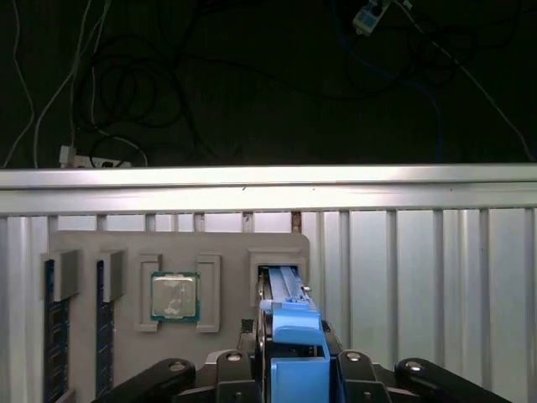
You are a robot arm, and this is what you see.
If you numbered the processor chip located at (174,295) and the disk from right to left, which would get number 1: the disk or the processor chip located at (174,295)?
the disk
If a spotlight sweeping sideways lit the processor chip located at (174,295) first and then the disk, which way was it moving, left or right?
right
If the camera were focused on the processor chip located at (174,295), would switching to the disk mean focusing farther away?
no
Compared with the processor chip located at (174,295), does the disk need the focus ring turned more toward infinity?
no
